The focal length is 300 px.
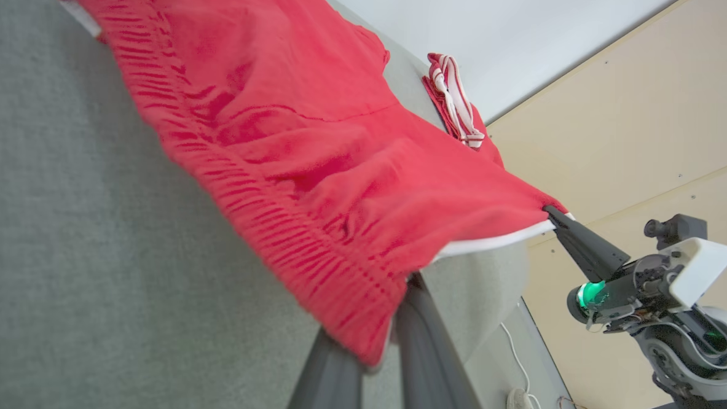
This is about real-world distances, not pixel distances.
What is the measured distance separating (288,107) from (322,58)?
0.311 ft

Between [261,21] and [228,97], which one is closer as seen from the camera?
[228,97]

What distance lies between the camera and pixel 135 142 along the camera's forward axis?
123 mm

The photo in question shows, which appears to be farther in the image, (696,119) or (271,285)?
(696,119)

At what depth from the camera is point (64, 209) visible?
9.9cm

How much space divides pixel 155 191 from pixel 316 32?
0.615 feet

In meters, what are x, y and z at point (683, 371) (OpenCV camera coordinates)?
(0.273, 0.143, 0.223)

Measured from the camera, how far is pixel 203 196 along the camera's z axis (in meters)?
0.135

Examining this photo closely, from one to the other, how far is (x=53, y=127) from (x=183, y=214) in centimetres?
5.2

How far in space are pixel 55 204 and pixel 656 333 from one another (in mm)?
398

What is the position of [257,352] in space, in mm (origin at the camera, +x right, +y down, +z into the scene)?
(-46, 64, 127)

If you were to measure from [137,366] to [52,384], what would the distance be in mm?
22

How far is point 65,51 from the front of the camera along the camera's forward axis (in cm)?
11.9

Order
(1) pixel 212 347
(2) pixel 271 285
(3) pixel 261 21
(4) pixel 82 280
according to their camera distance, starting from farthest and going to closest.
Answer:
(3) pixel 261 21 → (2) pixel 271 285 → (1) pixel 212 347 → (4) pixel 82 280

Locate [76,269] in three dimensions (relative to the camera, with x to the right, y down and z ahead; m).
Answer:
(-0.093, 0.021, 0.095)

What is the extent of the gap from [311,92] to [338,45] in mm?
93

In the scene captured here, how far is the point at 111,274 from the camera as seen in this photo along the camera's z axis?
0.101m

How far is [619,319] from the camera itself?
0.251 metres

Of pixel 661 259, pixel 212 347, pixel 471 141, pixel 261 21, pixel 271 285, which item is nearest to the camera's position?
pixel 212 347

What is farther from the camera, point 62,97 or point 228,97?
point 228,97

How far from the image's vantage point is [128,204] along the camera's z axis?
0.369 ft

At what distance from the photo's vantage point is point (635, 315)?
24.6 cm

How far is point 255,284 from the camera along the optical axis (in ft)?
0.449
